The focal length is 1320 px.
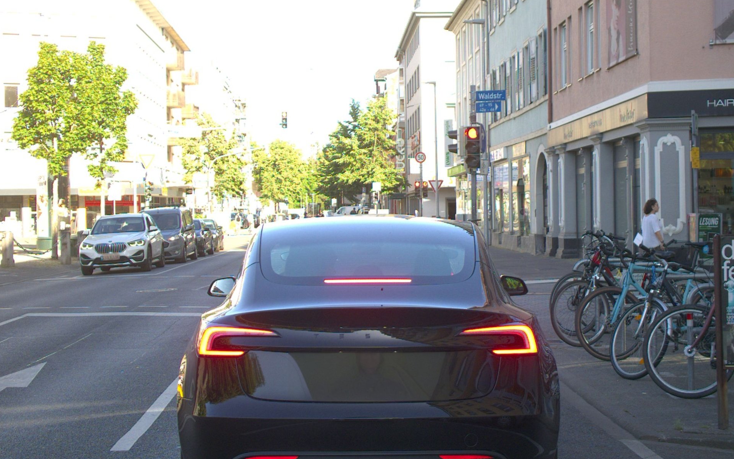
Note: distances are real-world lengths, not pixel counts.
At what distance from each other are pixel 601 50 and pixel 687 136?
7.63m

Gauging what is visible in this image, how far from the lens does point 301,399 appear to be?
5.67 meters

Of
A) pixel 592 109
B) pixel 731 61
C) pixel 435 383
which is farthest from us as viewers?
pixel 592 109

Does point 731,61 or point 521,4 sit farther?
point 521,4

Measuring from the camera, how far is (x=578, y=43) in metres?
36.9

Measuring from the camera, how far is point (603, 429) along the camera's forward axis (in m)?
9.14

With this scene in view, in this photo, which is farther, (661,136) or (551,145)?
(551,145)

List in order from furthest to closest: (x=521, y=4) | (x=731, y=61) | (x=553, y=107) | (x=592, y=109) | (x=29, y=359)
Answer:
(x=521, y=4) → (x=553, y=107) → (x=592, y=109) → (x=731, y=61) → (x=29, y=359)

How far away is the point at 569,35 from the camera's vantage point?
1526 inches

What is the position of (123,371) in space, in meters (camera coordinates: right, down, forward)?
(-2.27, 1.32, 12.26)

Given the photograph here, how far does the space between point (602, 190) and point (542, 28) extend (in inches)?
406

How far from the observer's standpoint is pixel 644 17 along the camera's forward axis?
28.7 meters

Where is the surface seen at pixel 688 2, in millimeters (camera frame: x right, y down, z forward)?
(6605, -4634, 27054)

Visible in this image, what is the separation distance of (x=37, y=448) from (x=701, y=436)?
425 centimetres

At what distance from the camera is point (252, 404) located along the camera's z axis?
5.80 metres

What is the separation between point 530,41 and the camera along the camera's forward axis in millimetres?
46394

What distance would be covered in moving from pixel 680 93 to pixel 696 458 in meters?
20.1

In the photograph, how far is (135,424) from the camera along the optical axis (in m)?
9.28

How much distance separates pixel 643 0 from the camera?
28743mm

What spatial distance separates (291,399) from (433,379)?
2.04 ft

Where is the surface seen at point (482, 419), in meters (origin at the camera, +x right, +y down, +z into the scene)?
(0.50, 0.81, 5.66)

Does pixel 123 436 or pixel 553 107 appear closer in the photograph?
pixel 123 436

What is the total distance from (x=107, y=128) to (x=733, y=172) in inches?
862
